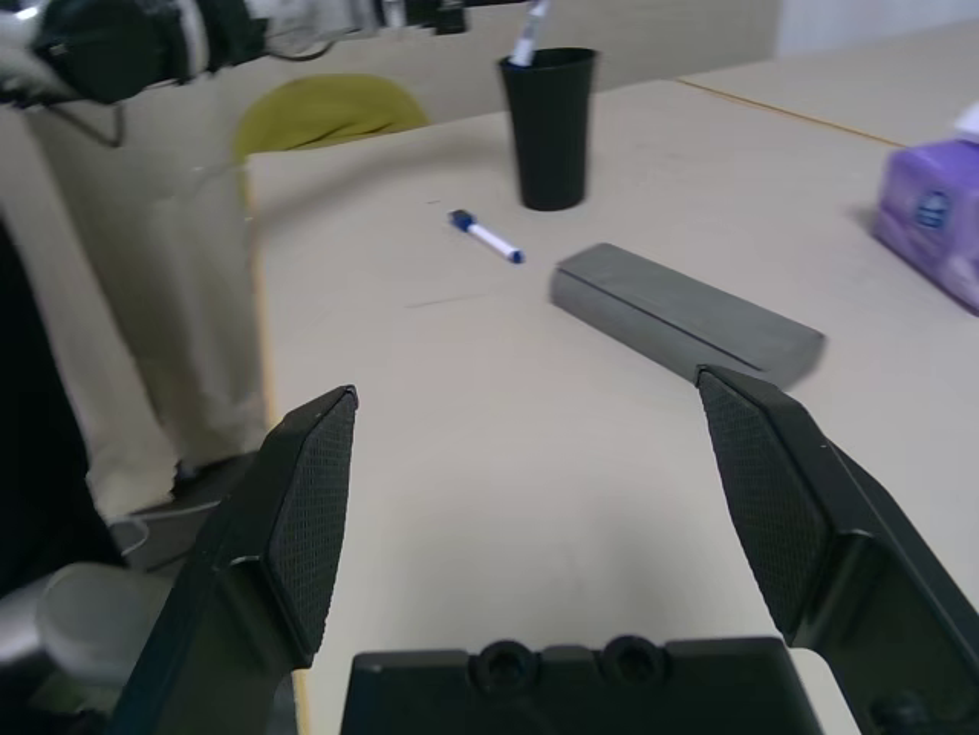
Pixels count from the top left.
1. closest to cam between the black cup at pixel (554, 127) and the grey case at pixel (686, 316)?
The grey case.
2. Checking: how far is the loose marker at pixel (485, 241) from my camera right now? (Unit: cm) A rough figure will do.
49 cm.
